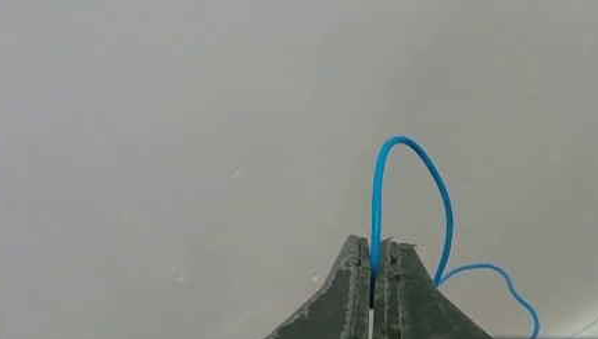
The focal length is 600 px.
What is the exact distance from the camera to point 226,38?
310mm

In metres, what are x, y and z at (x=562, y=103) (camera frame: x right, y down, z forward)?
(0.185, -0.047, 0.399)

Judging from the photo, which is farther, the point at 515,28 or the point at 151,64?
the point at 515,28

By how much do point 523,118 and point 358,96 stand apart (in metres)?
0.128

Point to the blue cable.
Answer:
(446, 200)

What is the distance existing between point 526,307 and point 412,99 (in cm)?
25.2

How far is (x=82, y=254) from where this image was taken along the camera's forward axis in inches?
13.62

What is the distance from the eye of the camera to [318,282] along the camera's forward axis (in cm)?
41.0

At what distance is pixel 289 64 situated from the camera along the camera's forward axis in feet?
1.070

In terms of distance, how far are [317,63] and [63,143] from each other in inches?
5.23

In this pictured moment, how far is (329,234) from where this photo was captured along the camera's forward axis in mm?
392

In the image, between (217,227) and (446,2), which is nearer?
(446,2)

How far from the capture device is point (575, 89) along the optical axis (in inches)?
15.57

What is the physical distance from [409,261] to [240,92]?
217 mm

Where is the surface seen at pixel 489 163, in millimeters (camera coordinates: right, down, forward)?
(133, -4, 405)

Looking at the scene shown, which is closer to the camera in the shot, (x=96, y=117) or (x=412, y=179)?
(x=96, y=117)

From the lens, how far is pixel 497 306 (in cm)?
48.6

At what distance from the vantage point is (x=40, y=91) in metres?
0.298
